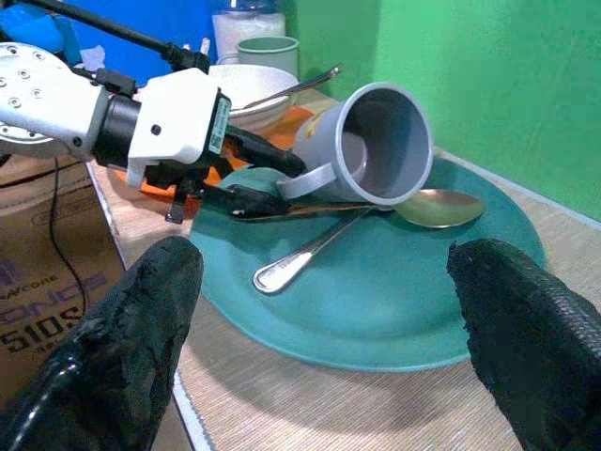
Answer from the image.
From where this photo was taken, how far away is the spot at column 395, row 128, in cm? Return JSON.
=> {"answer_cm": 28}
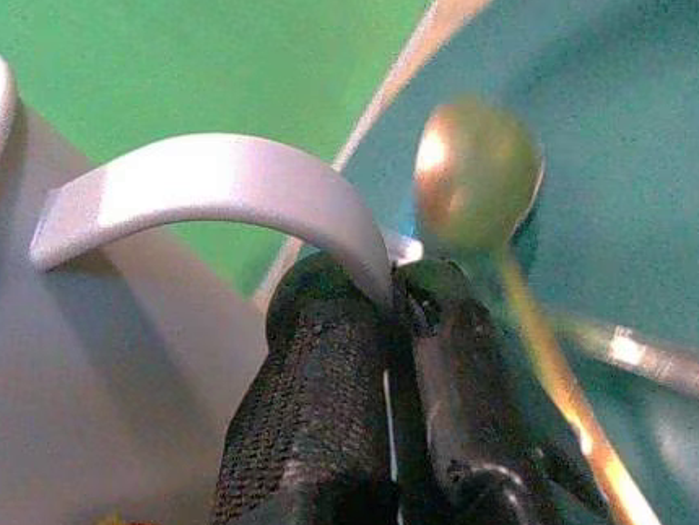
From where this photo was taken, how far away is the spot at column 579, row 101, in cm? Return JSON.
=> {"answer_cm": 19}
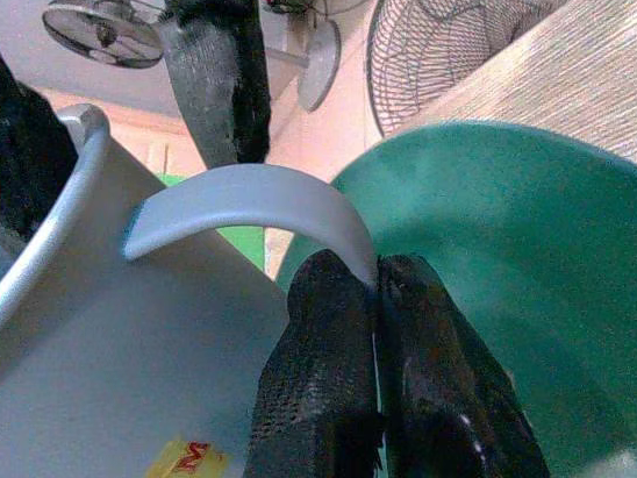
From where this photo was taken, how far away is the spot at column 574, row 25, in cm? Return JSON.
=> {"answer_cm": 13}
